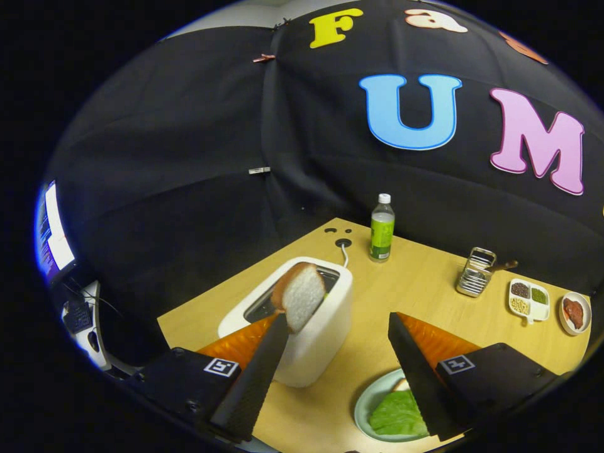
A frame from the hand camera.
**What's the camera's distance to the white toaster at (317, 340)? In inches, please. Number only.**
8.2

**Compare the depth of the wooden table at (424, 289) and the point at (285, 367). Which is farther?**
wooden table at (424, 289)

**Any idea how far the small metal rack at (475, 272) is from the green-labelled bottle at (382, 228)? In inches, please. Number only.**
10.9

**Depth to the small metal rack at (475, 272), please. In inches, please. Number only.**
13.4

